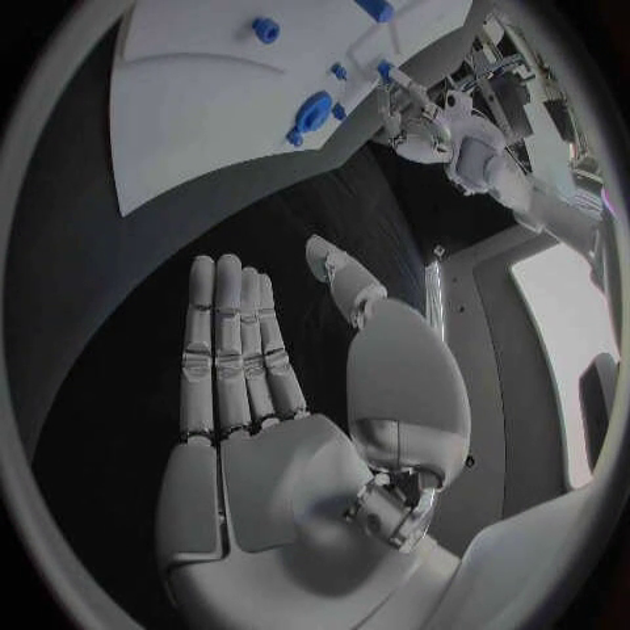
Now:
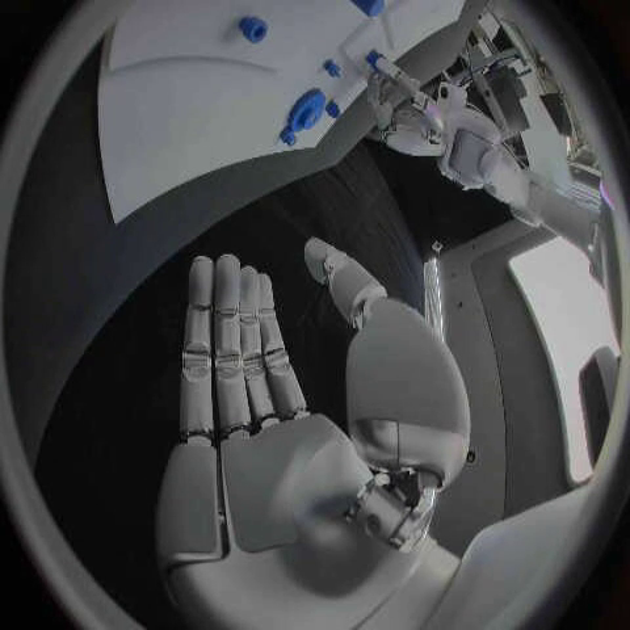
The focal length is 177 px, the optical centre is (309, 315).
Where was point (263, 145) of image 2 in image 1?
[269, 145]
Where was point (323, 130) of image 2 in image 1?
[328, 132]
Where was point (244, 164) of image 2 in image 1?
[250, 164]
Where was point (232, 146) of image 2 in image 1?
[240, 145]
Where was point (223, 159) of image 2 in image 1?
[230, 158]
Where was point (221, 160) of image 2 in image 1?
[227, 159]
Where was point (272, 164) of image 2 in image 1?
[277, 164]
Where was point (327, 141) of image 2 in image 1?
[332, 143]
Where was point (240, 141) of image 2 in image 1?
[248, 140]
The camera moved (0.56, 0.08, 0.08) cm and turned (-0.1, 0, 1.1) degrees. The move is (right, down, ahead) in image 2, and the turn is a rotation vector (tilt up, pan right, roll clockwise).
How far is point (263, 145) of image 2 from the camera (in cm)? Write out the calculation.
In image 1: (269, 145)
Lens distortion: too large to triangulate
Depth ≈ 20.2 cm
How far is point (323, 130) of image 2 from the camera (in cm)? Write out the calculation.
In image 1: (328, 132)
Lens distortion: small
Corrected for the turn = (328, 132) rotated by (0.1, 0, -1.1) degrees = (325, 131)
Disparity in x = 325 - 323 = 2 px, too small to triangulate
Depth ≈ 29.4 cm
